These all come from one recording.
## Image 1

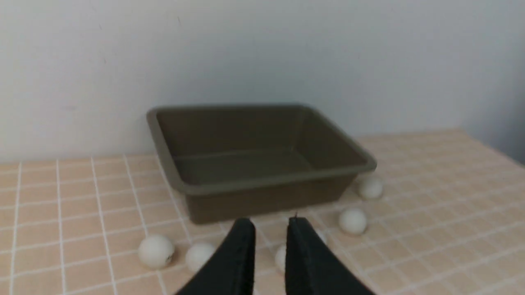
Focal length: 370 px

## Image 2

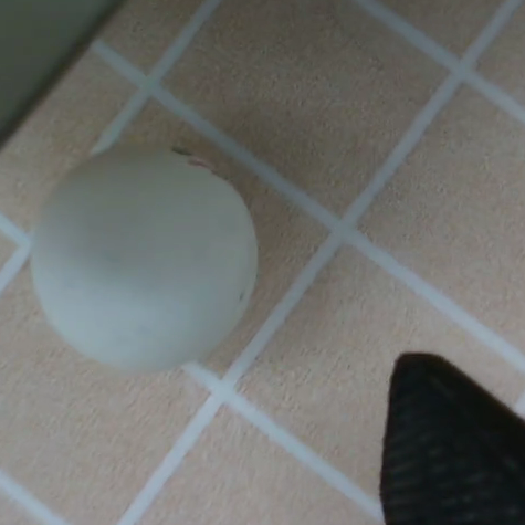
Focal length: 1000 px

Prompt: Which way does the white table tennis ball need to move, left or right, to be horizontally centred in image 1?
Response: right

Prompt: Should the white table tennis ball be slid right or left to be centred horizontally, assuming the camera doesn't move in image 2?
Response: right

